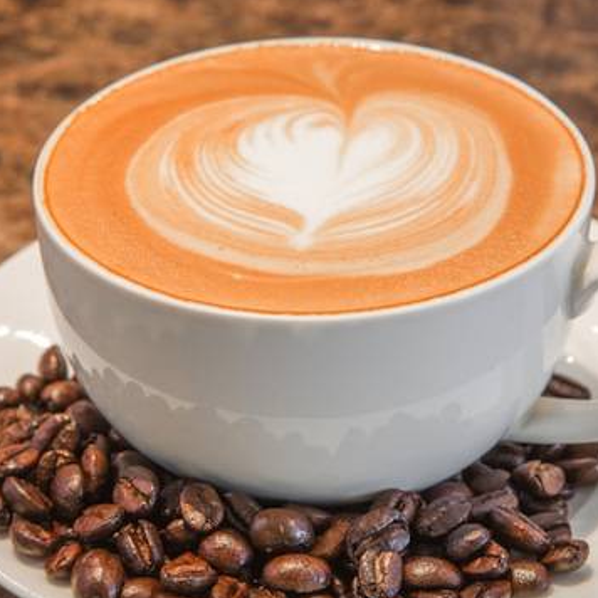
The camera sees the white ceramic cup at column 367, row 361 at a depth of 307 millimeters.
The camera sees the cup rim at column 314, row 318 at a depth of 302 millimeters.
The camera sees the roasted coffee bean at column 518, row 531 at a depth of 326 millimeters.
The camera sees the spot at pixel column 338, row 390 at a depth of 311 millimeters.
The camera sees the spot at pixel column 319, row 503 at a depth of 336 millimeters.
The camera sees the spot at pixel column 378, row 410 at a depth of 315 millimeters.
